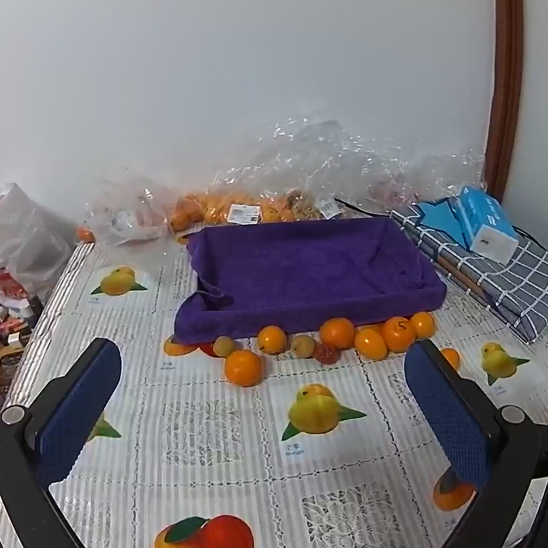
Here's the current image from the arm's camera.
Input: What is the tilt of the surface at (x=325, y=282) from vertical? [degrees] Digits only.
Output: 88
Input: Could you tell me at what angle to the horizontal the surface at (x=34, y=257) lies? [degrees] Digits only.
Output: 85
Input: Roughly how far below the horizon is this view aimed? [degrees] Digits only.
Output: 37
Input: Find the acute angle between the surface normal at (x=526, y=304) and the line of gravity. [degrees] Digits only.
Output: 11
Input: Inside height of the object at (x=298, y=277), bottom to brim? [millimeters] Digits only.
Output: 33
